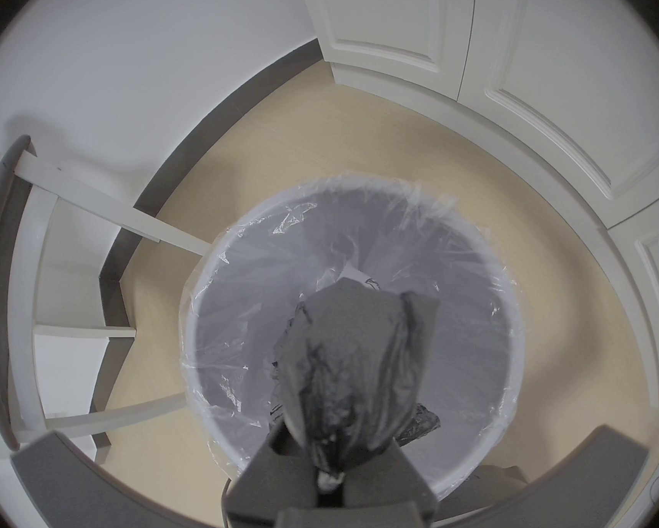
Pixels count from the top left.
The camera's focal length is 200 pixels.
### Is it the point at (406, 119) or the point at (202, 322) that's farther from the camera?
That would be the point at (406, 119).

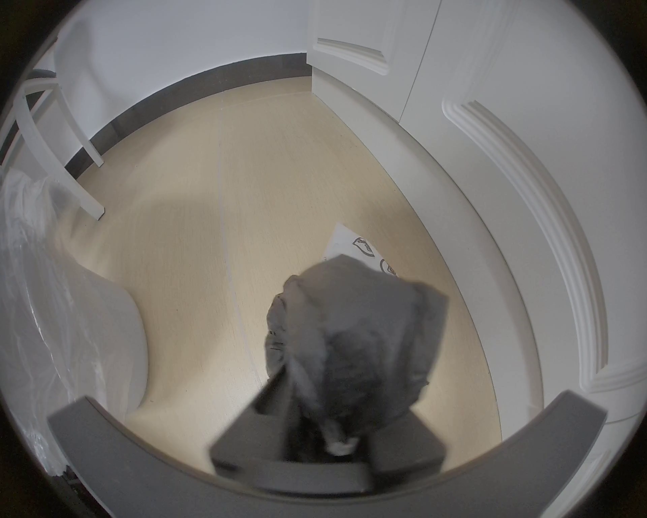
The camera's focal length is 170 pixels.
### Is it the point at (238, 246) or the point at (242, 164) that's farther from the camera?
That would be the point at (242, 164).

